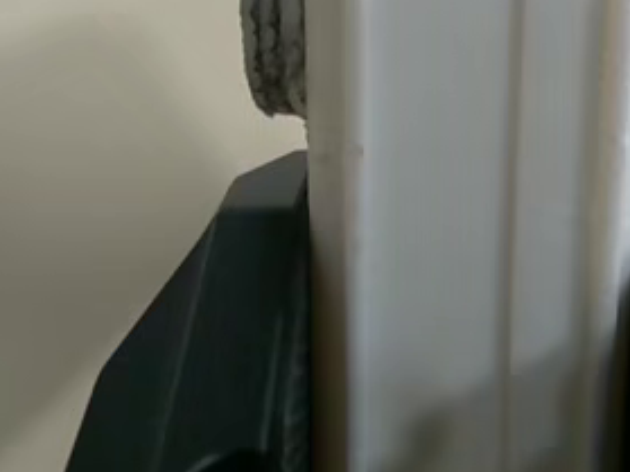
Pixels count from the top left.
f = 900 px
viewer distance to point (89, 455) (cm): 6
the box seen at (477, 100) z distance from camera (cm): 7
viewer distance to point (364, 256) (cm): 7
